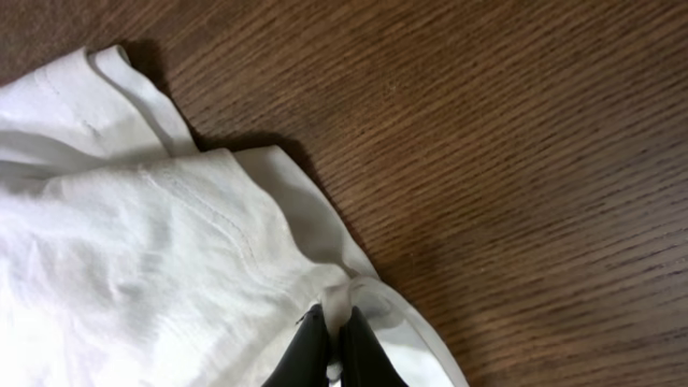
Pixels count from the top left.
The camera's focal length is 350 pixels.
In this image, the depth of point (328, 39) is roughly 4.1 inches.
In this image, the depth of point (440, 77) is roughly 3.9 inches.
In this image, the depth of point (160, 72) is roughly 4.8 inches.
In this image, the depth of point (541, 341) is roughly 4.3 inches.
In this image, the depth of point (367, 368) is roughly 2.4 inches.
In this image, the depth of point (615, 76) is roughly 3.5 inches.
